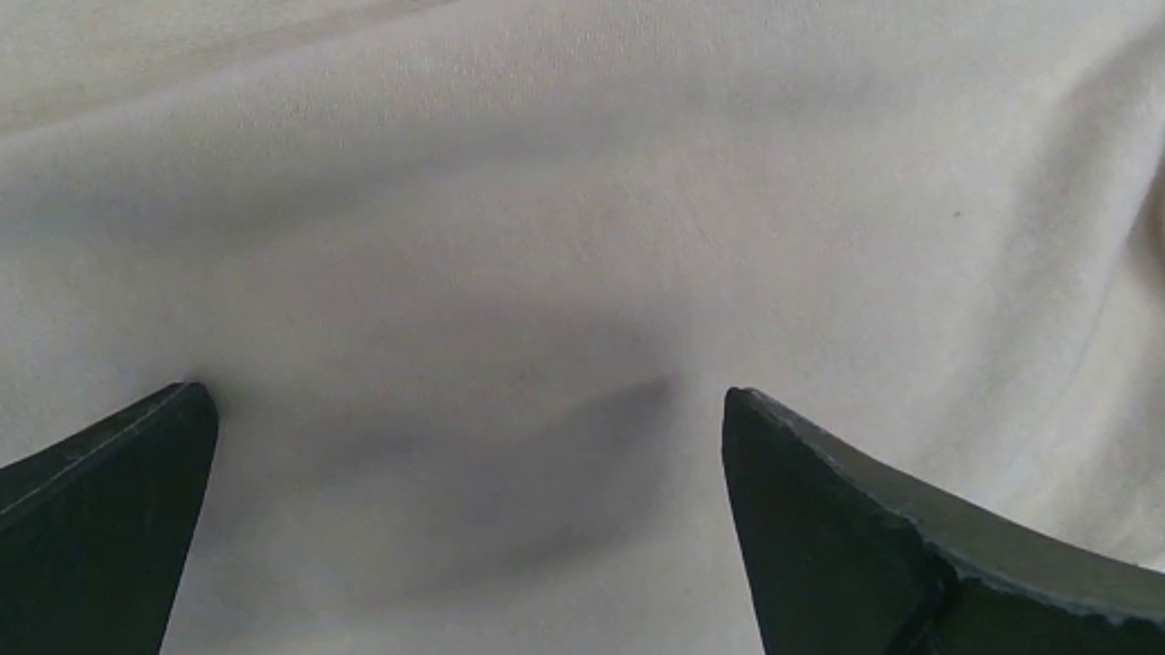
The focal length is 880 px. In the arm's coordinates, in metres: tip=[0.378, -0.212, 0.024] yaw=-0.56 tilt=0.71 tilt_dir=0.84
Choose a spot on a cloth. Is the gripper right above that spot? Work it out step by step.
Cloth: pixel (491, 91)
Going straight down, the gripper lands at: (458, 387)
Offset right in the image ≈ 0.006 m
Offset up in the image ≈ 0.053 m
Image right, in the arm's axes = (cos(yaw), sin(yaw)) = (cos(-0.56), sin(-0.56)) = (0.847, -0.531)
Image up, in the arm's axes = (-sin(yaw), cos(yaw)) = (0.531, 0.847)
Move = offset right · image right + offset up · image up = 0.006 · (0.847, -0.531) + 0.053 · (0.531, 0.847) = (0.033, 0.042) m
Target = tip + move = (0.378, -0.212) + (0.033, 0.042) = (0.411, -0.170) m
Distance to move = √(0.033² + 0.042²) = 0.053 m
Lined up (within 0.02 m)? 0.053 ≥ 0.02, so no
